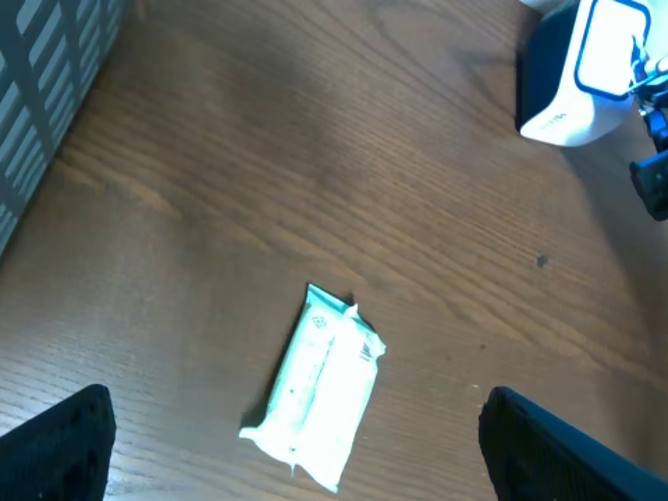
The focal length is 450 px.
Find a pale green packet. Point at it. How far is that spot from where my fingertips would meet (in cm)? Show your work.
Where the fingertips would meet: at (289, 411), depth ≈ 9.5 cm
Pale green packet: at (305, 433), depth ≈ 32.5 cm
Ahead = object depth - fingertip depth = 32.5 - 9.5 = 23.0 cm
Right of the fingertips ≈ 0.9 cm
Down from the fingertips ≈ 9.7 cm
Total distance = √(ahead² + right² + down²) = √(23.0² + 0.9² + 9.7²) = 25.0 cm
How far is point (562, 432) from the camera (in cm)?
7.2
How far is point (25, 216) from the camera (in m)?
0.307
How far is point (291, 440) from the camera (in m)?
0.322
